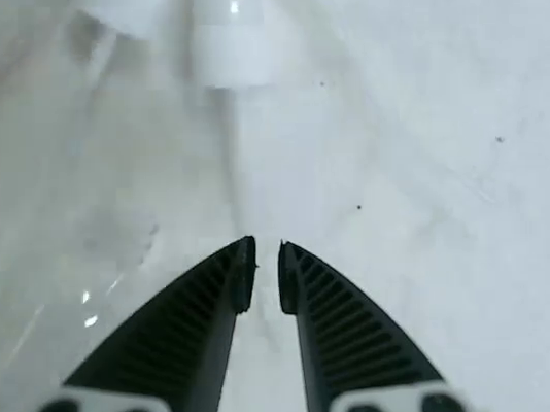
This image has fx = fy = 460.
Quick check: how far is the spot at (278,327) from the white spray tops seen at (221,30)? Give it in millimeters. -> 106 millimeters
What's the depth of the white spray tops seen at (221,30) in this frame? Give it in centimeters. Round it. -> 14 centimeters
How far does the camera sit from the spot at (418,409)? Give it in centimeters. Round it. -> 8 centimeters
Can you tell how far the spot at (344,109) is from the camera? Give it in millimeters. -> 152 millimeters
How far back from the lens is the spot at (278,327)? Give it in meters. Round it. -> 0.18 meters
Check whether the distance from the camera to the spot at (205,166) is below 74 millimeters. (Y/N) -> N
